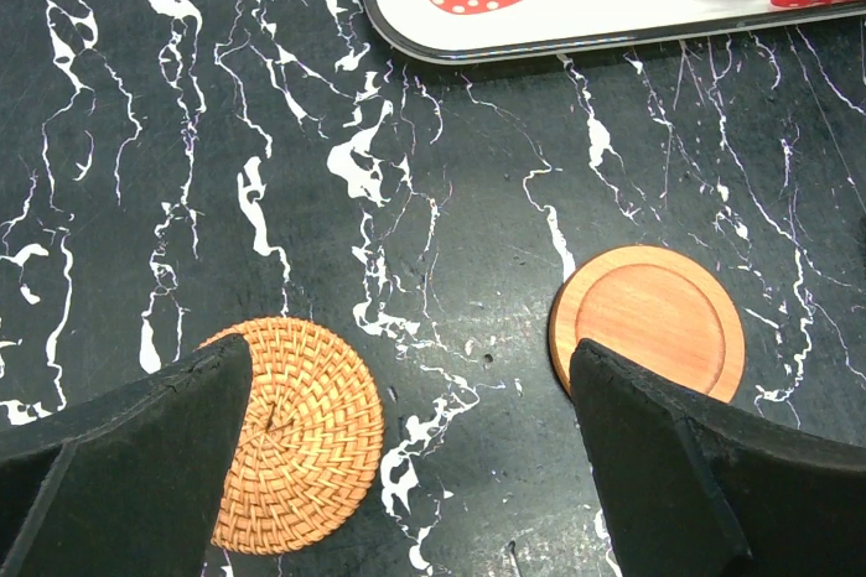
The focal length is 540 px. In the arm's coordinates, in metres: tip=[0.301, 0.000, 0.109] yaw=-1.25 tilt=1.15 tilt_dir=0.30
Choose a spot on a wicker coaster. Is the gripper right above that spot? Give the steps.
Wicker coaster: at (301, 474)
Where the gripper would land: (403, 382)
Gap right in the picture ≈ -0.043 m
Gap up in the picture ≈ -0.040 m
Picture right, in the arm's axes = (cos(yaw), sin(yaw)) = (cos(-1.25), sin(-1.25)) = (0.315, -0.949)
Picture up, in the arm's axes = (-sin(yaw), cos(yaw)) = (0.949, 0.315)
Move = gap right * picture right + gap up * picture up = -0.043 * (0.315, -0.949) + (-0.040) * (0.949, 0.315) = (-0.052, 0.028) m
Goal = tip + move = (0.301, 0.000) + (-0.052, 0.028) = (0.249, 0.028) m
Length of the move = sqrt((-0.052)^2 + 0.028^2) = 0.059 m
Lined up (within 0.02 m)? 0.059 >= 0.02, so no
